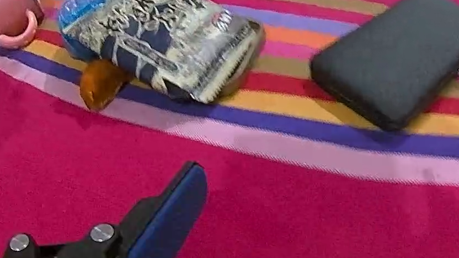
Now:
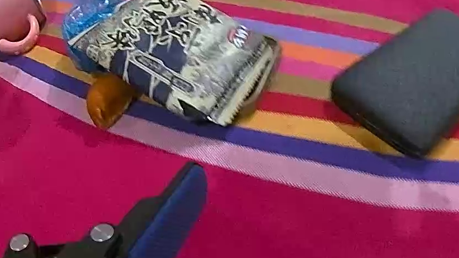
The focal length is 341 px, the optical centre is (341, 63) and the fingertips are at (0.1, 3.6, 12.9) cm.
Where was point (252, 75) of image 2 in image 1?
[235, 56]
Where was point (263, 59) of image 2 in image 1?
[246, 41]
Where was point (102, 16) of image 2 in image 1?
[94, 6]
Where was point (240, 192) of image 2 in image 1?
[224, 167]
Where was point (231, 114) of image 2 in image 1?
[214, 92]
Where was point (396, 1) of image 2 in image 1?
out of view
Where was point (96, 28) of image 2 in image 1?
[88, 17]
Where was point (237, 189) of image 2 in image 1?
[221, 164]
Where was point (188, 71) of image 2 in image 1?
[173, 53]
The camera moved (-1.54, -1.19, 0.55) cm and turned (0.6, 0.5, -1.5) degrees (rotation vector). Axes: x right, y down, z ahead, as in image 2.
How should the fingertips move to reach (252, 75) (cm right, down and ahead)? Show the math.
Match in image 1: (235, 56)
Lens distortion: too large to triangulate
Depth by eye ≈ 21.8 cm
Right of the camera = (x − centre x) × depth ÷ focal length = (252 − 341) × 21.8 ÷ 341 = -5.7 cm
Down from the camera = (y − centre y) × depth ÷ focal length = (75 − 63) × 21.8 ÷ 341 = 0.8 cm
From the fingertips = (right, down, depth) − fingertips = (-5.7, 0.8, 21.8) − (0.1, 3.6, 12.9) = (-5.8, -2.8, 8.9) cm
Between the fingers? no
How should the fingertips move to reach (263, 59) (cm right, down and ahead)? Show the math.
Match in image 1: (246, 41)
Lens distortion: small
Without the rotation = (246, 41) rotated by (-0.6, -0.5, 1.5) degrees = (243, 42)
Disparity in x = 243 − 263 = -20 px
Pixels from centre = 243 − 341 = -98 px
Depth = (focal length × move right − pixels from centre × move ahead) ÷ disparity = (341 × (-1.54) − (-98) × 0.55) ÷ (-20) = (-525.14 − (-53.9)) ÷ (-20) = -471.24 ÷ (-20) = 23.6 cm
Right of the camera = (x − centre x) × depth ÷ focal length = (263 − 341) × 23.6 ÷ 341 = -5.4 cm
Down from the camera = (y − centre y) × depth ÷ focal length = (59 − 63) × 23.6 ÷ 341 = -0.3 cm
From the fingertips = (right, down, depth) − fingertips = (-5.4, -0.3, 23.6) − (0.1, 3.6, 12.9) = (-5.5, -3.9, 10.7) cm
Between the fingers? no
